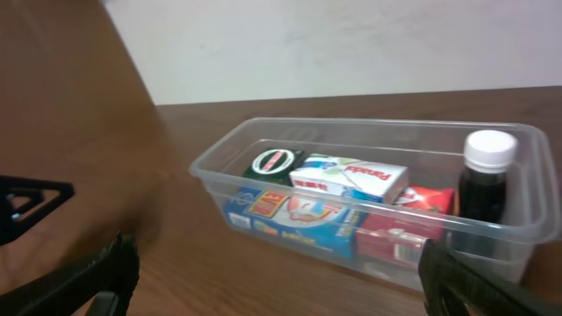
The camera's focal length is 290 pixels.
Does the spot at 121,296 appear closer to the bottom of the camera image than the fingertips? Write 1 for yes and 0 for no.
1

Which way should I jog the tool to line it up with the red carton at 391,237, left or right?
right

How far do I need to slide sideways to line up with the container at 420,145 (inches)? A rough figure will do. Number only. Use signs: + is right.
+6

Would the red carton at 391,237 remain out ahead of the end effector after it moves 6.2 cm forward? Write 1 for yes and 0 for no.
1

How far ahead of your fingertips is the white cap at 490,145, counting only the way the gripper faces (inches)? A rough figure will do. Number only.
4

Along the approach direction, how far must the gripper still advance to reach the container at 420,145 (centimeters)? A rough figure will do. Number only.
20

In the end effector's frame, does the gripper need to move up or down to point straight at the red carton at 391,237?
down

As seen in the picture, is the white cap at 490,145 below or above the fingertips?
above

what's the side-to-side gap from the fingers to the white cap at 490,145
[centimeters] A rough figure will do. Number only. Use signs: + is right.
+15

